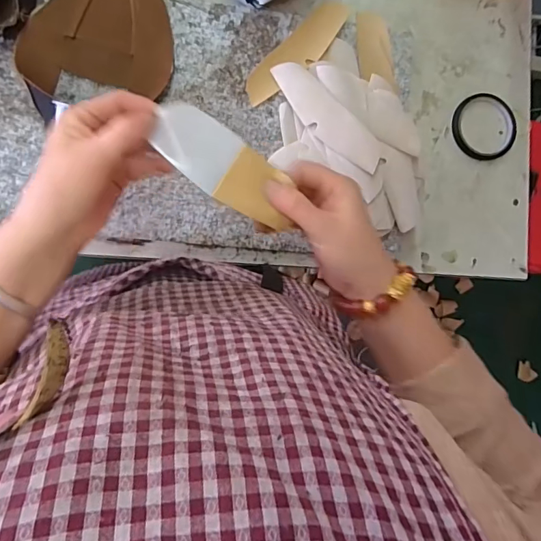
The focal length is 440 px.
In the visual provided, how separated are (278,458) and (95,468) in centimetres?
6.8

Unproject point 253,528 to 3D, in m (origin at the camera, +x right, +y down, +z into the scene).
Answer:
(-0.006, 0.083, 0.169)

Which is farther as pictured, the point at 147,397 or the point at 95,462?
the point at 147,397

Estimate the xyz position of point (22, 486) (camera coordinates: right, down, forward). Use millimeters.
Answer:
(-84, 70, 164)

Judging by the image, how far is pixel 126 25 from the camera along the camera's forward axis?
0.46m

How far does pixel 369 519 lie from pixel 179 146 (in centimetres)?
23.9

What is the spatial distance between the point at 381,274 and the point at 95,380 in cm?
21.6

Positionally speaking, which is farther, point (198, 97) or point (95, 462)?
point (198, 97)

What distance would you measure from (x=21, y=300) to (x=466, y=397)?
31.8 cm

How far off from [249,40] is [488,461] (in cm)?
47.8

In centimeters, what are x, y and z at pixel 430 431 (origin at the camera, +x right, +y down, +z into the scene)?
(8.8, 8.4, 26.8)

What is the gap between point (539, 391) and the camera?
1.66 metres

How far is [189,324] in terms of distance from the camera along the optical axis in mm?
268

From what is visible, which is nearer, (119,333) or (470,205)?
(119,333)

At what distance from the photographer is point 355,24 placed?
0.52m

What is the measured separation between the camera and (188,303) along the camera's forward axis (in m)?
0.33

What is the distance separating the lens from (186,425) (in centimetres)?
18.9

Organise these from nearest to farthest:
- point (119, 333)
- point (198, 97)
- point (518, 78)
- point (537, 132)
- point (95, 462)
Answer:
point (95, 462)
point (119, 333)
point (198, 97)
point (518, 78)
point (537, 132)

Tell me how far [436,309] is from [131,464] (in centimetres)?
131.1

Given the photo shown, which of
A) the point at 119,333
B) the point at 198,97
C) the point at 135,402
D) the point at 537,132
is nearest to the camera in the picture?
the point at 135,402

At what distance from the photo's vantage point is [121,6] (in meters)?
0.46

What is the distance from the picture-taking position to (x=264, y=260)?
22.11 inches

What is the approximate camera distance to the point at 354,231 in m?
0.33
